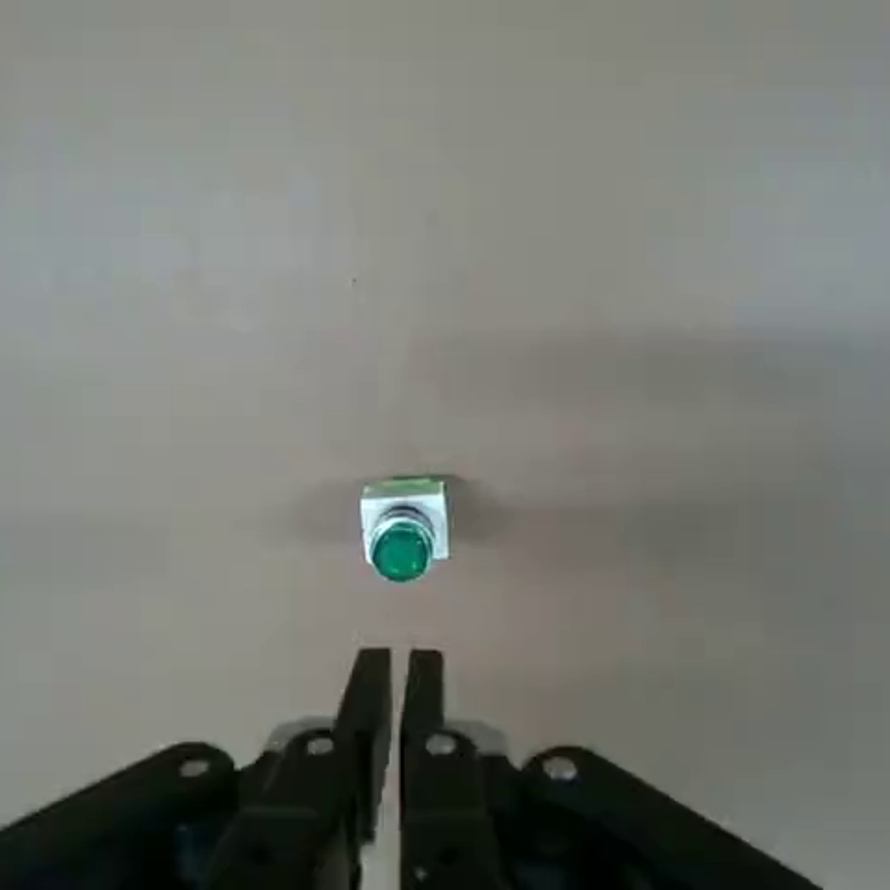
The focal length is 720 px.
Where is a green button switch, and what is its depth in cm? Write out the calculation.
Pixel: (403, 546)
Edge pixels: (402, 510), (402, 581)
Span in pixels = 581 - 510 = 71 px
True span ≈ 2.9 cm
Distance = focal length * true span / span in pixels = 720 * 2.9 / 71 = 29.4 cm
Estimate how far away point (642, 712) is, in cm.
38.0
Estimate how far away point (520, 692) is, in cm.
37.7
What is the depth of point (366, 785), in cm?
12.1
